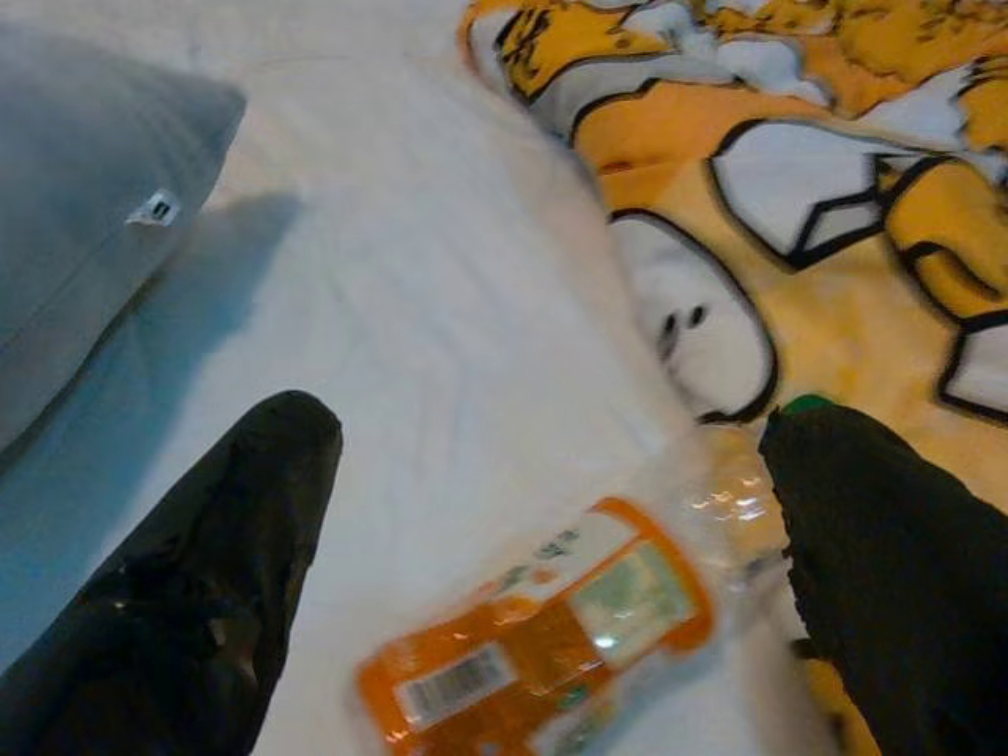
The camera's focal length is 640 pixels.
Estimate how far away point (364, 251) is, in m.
0.363
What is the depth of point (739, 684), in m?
0.195
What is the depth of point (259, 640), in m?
0.069
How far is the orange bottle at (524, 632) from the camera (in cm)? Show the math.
True span ~ 3.9 cm
Opposite edges: (492, 583), (576, 709)
Apparent span = sqrt((576 - 492)**2 + (709 - 583)**2) = 151 px
Distance = focal length * true span / apparent span = 640 * 3.9 / 151 = 16.5 cm
